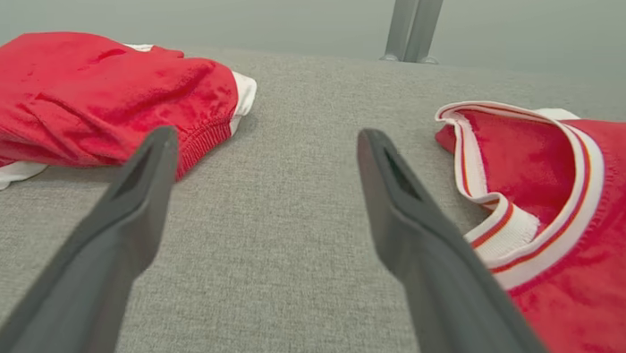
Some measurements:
Input: Report the depth value at the surface at column 198, row 327. Measure in m.
Output: ~0.204m
Input: Guess how far the surface at column 600, row 187 is from the lens. Measure in m.
Output: ~0.246m
Input: Estimate, in the real 3D scene, the distance from the surface at column 600, row 187 to the surface at column 283, row 153. Measure in m.
Output: ~0.177m
Input: Which is further into the scene, the surface at column 451, row 329 or the surface at column 283, row 153?
Output: the surface at column 283, row 153
Input: Range to the surface at column 379, row 94 (m)?
Output: ~0.379m
Input: Looking at this photo, is the surface at column 384, row 74 or the surface at column 111, row 132 farther from where the picture was taken?
Output: the surface at column 384, row 74
Input: How much is the distance from the surface at column 451, row 329 to the surface at column 111, row 132 (m)?
Output: ~0.222m
